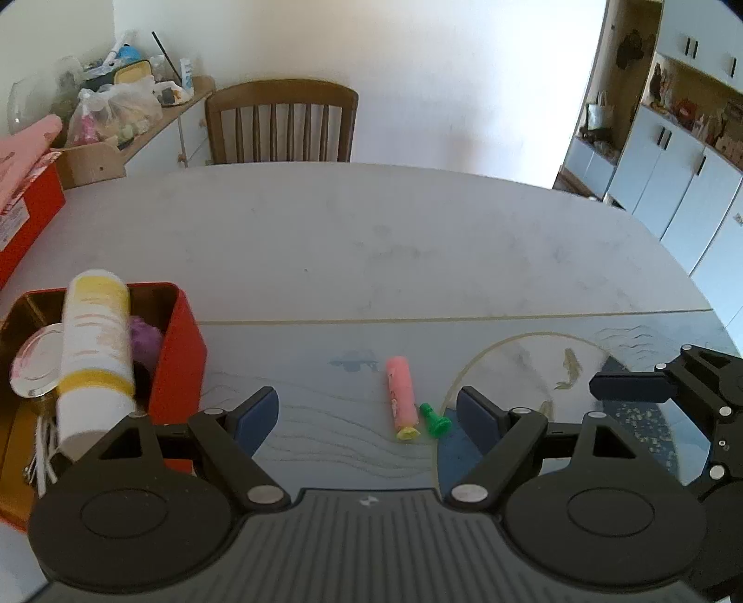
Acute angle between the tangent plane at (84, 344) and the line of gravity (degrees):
75
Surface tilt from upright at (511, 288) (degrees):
90
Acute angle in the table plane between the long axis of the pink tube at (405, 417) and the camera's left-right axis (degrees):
86
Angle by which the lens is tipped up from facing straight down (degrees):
44
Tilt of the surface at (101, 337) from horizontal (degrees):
35
